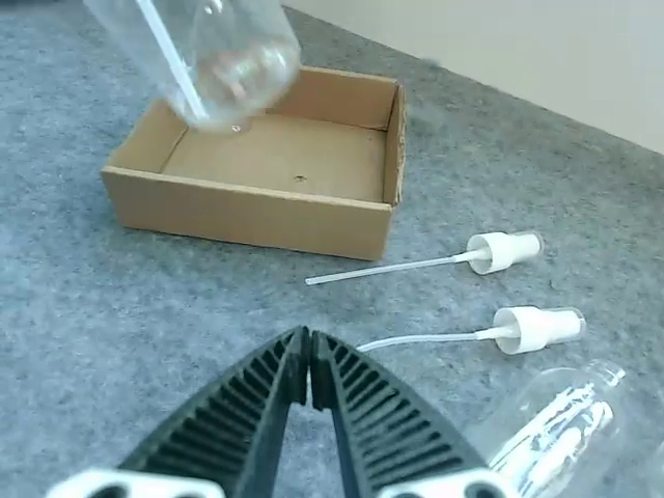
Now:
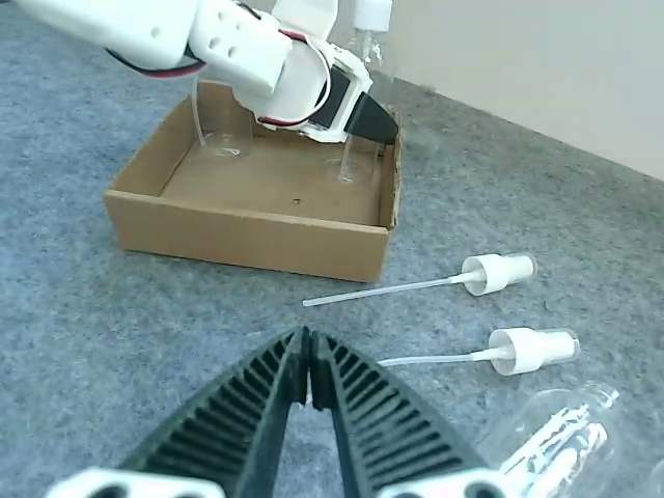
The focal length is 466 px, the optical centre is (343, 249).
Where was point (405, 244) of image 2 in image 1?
[408, 221]
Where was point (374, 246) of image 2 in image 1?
[377, 223]
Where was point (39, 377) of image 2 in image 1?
[41, 354]
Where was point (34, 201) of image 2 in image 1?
[32, 178]
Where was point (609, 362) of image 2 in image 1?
[615, 341]
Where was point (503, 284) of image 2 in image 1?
[508, 263]
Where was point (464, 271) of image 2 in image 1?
[469, 249]
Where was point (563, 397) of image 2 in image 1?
[569, 376]
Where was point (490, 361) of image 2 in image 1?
[494, 340]
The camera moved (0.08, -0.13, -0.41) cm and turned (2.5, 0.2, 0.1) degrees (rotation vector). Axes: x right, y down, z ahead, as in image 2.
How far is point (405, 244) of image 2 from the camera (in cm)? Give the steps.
Match in image 1: (408, 221)
Lens distortion: small
Without the rotation = (408, 221) rotated by (-2.5, -0.2, -0.1) degrees = (406, 241)
Shift in y = 241 - 244 = -3 px, too small to triangulate
Depth ~ 30.2 cm
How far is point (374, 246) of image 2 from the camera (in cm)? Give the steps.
Match in image 1: (377, 223)
Lens distortion: small
Without the rotation = (377, 223) rotated by (-2.5, -0.2, -0.1) degrees = (375, 243)
Shift in y = 243 - 246 = -3 px, too small to triangulate
Depth ~ 24.8 cm
